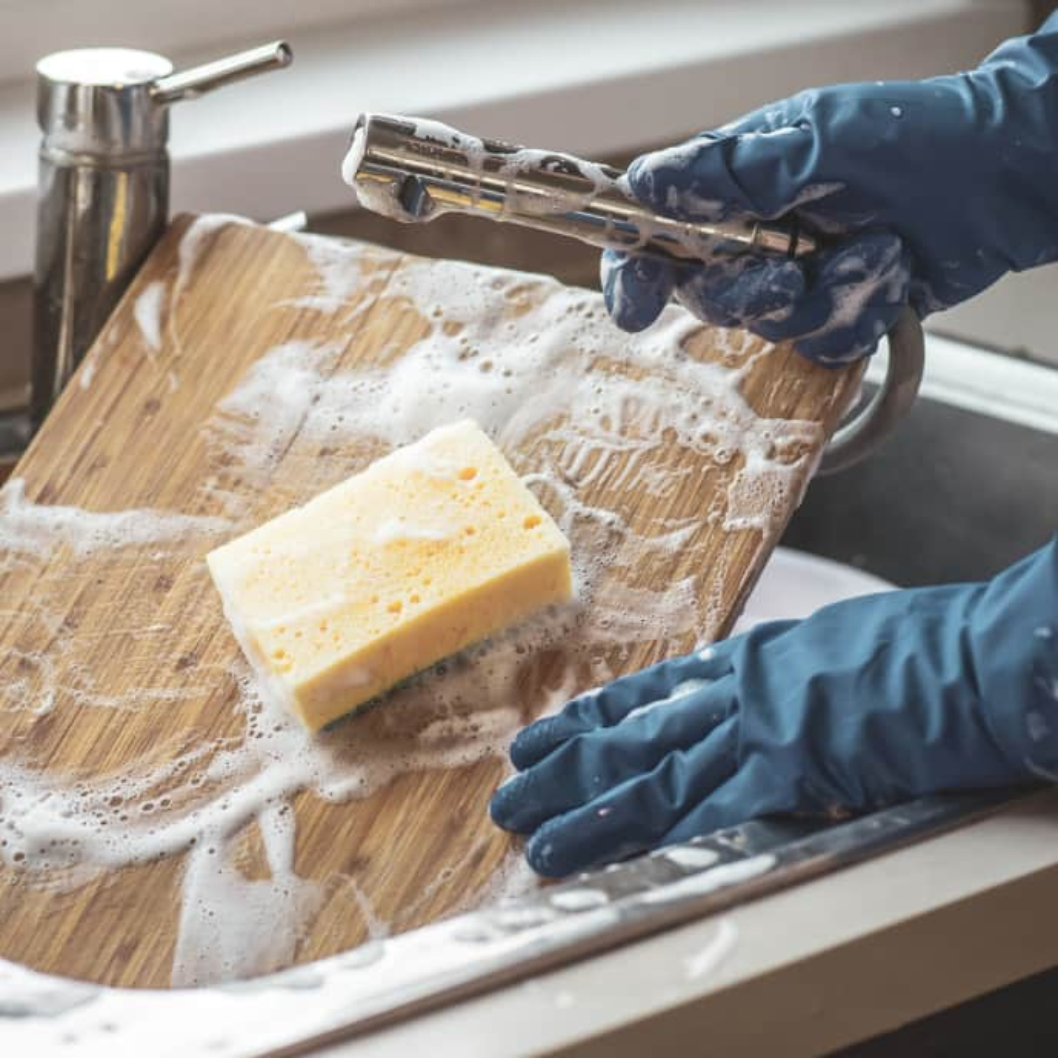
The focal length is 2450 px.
Camera distance of the yellow sponge (millimetres)? Roughly is fine.
Around 797 millimeters.
How wide must the gripper open to fit around the faucet lever handle (millimetres)? Roughly is fine.
Around 10 millimeters.
need width of the yellow sponge
Give it in millimetres. Roughly is fine.
Around 66 millimeters.
Please estimate the real-world length of the yellow sponge, taking its longest visible dimension. Give it in millimetres. Roughly is fine.
Around 107 millimeters.
